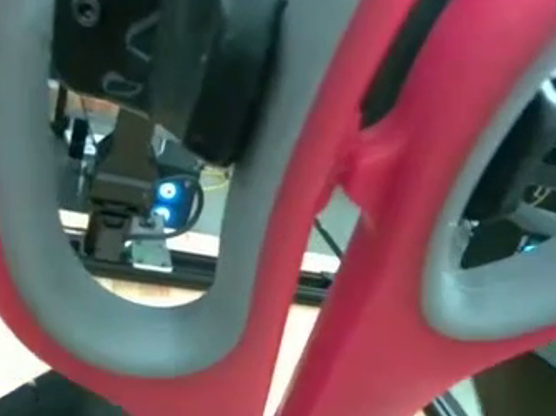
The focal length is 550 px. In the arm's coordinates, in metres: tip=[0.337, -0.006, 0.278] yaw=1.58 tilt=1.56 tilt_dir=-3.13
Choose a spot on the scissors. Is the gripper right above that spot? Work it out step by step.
Scissors: at (423, 320)
Spot straight below the gripper: below the image
Offset right in the image ≈ -0.002 m
Offset up in the image ≈ -0.042 m (measured parallel to the ground, though from here the point appears above the landing spot)
Image right, in the arm's axes = (cos(yaw), sin(yaw)) = (cos(1.58), sin(1.58)) = (-0.009, 1.000)
Image up, in the arm's axes = (-sin(yaw), cos(yaw)) = (-1.000, -0.009)
Move = offset right × image right + offset up × image up = -0.002 × (-0.009, 1.000) + (-0.042) × (-1.000, -0.009) = (0.042, -0.002) m
Goal = tip + move = (0.337, -0.006) + (0.042, -0.002) = (0.379, -0.008) m
Distance to move = √(0.042² + (-0.002)²) = 0.042 m
Lined up (within 0.02 m)? 0.042 ≥ 0.02, so no
